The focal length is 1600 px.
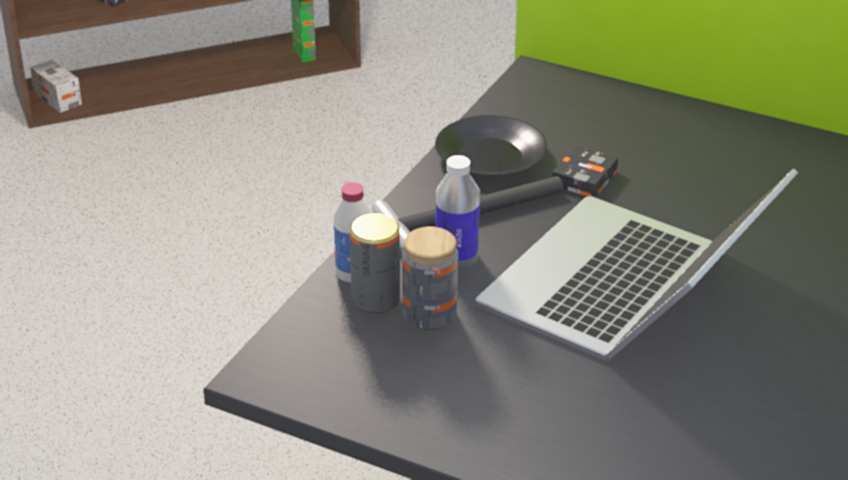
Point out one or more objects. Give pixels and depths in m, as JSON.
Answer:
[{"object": "bottle", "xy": [459, 209], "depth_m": 2.159}, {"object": "can", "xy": [375, 263], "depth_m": 2.084}]

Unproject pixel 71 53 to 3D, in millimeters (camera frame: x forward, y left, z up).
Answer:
(4346, 958, 507)

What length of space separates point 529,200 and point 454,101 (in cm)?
182.4

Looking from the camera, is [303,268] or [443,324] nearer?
[443,324]

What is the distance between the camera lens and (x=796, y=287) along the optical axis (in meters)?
2.187

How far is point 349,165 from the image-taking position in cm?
389.4

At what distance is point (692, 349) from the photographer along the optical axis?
2.078 meters

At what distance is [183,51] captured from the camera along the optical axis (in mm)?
4331

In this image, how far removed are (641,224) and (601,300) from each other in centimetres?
19.3

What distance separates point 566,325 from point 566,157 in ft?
1.277

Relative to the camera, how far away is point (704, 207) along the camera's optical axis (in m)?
2.344

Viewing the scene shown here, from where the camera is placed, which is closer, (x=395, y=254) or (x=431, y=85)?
(x=395, y=254)

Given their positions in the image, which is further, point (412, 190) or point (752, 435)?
point (412, 190)

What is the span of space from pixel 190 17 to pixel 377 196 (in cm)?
105.5

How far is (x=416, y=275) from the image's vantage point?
205.5cm

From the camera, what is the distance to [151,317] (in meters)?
3.408

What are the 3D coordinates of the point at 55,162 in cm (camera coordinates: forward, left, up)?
(390.2, 89.9, 18.9)

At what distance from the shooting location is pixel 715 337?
6.884 ft
